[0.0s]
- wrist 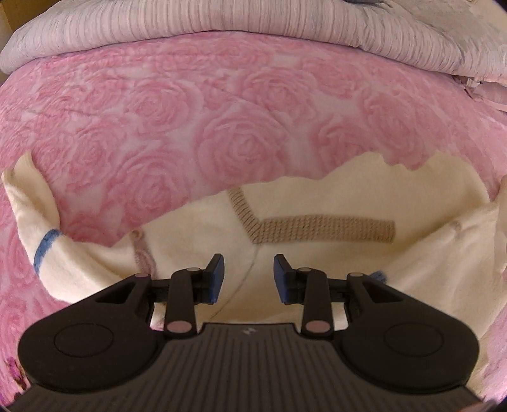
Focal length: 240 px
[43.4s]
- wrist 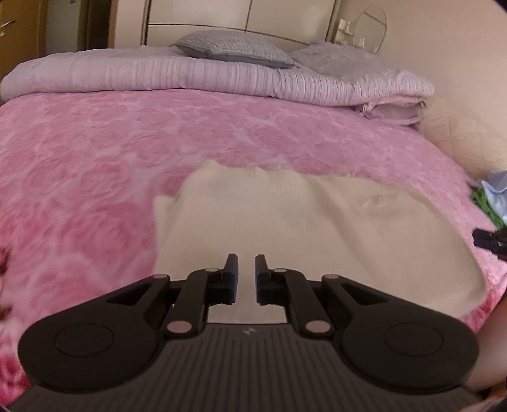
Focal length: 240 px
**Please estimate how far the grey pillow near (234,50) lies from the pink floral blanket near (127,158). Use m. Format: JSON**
{"estimate_m": 0.562}

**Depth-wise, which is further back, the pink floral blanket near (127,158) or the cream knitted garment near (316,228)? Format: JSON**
{"estimate": "pink floral blanket"}

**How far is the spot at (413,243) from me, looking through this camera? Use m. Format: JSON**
{"estimate_m": 0.253}

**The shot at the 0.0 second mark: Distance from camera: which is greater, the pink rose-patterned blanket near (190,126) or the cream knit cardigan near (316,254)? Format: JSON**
{"estimate": "pink rose-patterned blanket"}

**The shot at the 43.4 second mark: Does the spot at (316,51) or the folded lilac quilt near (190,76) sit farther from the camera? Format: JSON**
{"estimate": "spot at (316,51)"}

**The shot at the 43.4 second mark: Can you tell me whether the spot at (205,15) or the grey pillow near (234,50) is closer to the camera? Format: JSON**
{"estimate": "grey pillow near (234,50)"}

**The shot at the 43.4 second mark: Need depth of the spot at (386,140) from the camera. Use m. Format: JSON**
{"estimate_m": 0.691}

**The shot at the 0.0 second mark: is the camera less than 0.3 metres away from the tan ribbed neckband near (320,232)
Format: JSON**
{"estimate": true}

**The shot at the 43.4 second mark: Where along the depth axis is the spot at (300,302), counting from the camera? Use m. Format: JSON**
{"estimate_m": 0.074}

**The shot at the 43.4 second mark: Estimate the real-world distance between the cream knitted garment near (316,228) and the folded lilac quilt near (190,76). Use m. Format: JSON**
{"estimate_m": 0.612}

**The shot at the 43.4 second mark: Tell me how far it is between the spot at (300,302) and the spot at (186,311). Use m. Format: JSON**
{"estimate_m": 0.038}

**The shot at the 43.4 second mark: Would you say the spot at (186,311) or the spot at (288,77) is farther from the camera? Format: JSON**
{"estimate": "spot at (288,77)"}

